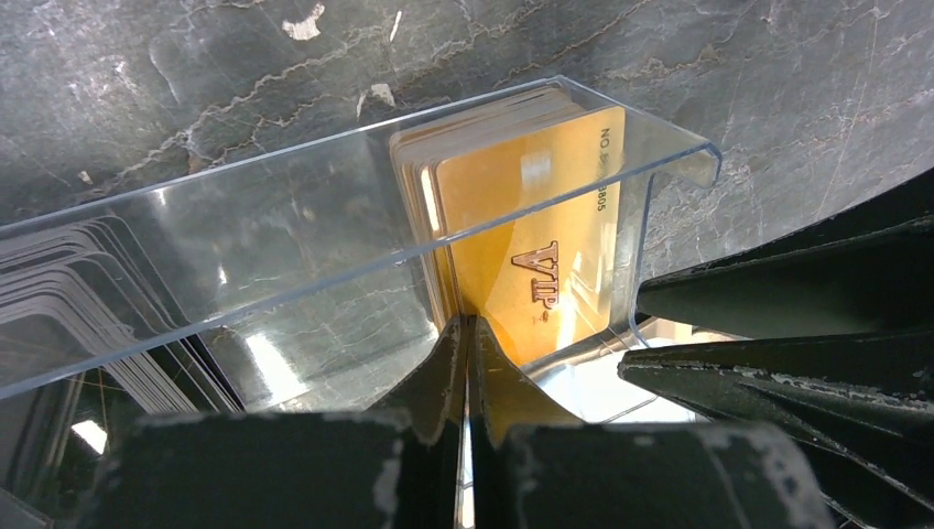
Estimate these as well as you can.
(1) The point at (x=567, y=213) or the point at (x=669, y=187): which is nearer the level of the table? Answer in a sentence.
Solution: The point at (x=669, y=187) is lower.
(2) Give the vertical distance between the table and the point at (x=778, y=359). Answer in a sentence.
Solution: It's 9.0 cm up.
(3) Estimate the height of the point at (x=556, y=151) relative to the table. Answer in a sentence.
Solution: Its height is 3.2 cm.
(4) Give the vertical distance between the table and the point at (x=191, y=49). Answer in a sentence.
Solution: Its height is 0.0 cm.
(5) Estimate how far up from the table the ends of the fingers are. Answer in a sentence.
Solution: The drop is 3.2 cm.
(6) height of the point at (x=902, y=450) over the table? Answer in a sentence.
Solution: It's 11.4 cm up.
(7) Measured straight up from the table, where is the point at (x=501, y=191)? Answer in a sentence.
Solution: It's 3.3 cm up.
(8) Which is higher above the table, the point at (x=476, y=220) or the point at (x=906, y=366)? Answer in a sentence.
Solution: The point at (x=906, y=366) is higher.
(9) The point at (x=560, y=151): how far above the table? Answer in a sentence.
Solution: It's 3.2 cm up.
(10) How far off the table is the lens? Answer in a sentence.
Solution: It's 13.3 cm up.
